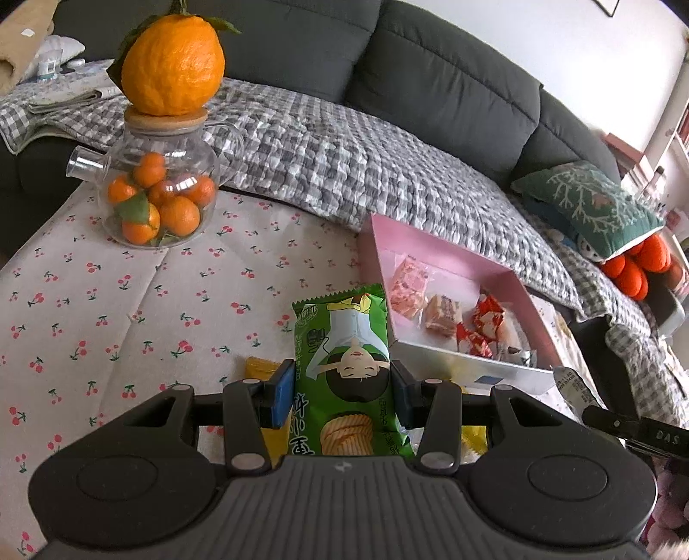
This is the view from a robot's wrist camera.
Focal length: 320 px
Query: Given 10 centimetres, is point (130, 366) nearer the camera than that? Answer in JSON.
Result: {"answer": false}
Query: Depth to the green cushion located at (590, 203), please. (in centimetres) Answer in JSON.
Result: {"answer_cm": 63.8}
Query: Q: distance between the dark grey sofa located at (431, 73) and the green cushion located at (590, 203) (centimetres)? Answer in JSON.
Result: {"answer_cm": 55.8}
Query: From this vantage point, how far off is the dark grey sofa located at (431, 73) (centimetres)? Answer in JSON.
Result: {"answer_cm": 70.9}
Query: How far away from the viewer does the checked blanket located at (345, 164) sit (centimetres)? Answer in JSON.
Result: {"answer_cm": 40.4}
Query: i need the depth for the cherry-print tablecloth located at (108, 310)
(in centimetres) Answer in JSON.
Result: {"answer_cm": 21.1}
Query: Report the depth value at point (563, 383). (in centimetres) Answer in JSON.
Result: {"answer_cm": 23.9}
